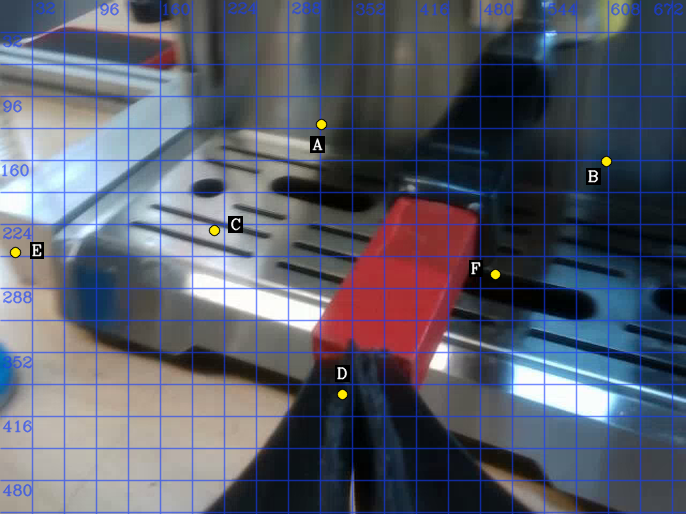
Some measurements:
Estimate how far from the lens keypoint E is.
13.8 inches
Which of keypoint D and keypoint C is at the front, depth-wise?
keypoint D
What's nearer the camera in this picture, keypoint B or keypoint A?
keypoint B
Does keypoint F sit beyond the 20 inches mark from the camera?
no
